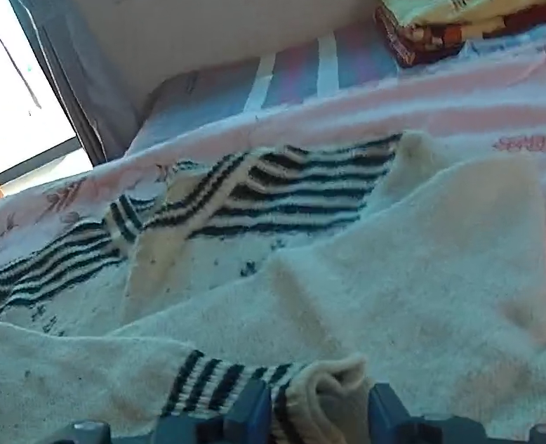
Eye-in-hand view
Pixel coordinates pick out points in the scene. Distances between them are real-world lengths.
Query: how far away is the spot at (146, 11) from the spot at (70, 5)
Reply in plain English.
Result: Measured point to point, the spot at (70, 5) and the spot at (146, 11) are 28.5 centimeters apart.
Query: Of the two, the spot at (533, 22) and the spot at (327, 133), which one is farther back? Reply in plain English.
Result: Of the pair the spot at (533, 22) and the spot at (327, 133), the one farther out is the spot at (533, 22).
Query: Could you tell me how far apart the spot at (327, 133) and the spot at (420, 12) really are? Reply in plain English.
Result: The segment joining the spot at (327, 133) and the spot at (420, 12) has a length of 98.9 centimeters.
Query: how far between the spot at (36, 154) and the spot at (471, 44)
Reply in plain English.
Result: A straight line from the spot at (36, 154) to the spot at (471, 44) would be 263.1 centimeters long.
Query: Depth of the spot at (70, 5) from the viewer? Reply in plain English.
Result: The spot at (70, 5) sits 170.4 centimeters from the camera.
